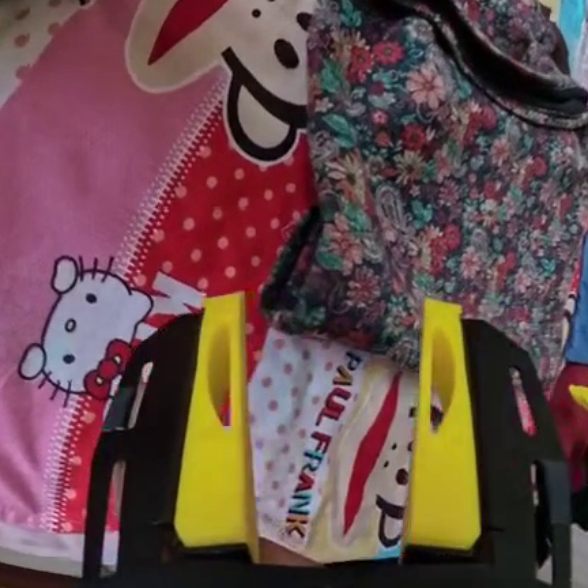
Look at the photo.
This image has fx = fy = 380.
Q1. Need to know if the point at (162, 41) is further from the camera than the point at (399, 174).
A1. nope

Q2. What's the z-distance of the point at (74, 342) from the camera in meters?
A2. 0.192

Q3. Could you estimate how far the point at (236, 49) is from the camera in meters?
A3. 0.211

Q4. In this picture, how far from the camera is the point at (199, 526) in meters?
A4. 0.063

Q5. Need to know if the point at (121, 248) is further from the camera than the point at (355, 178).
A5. nope

